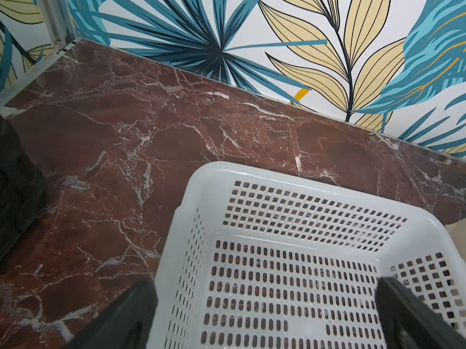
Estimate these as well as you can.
(1) If I wanted my jaws lined up with the basket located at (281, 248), how far would I slide sideways? A rough figure will do.
Solution: Right by 2cm
(2) How far in the gripper's pointing direction does the basket lie beyond the fingertips? A rough figure will do.
Solution: Approx. 18cm
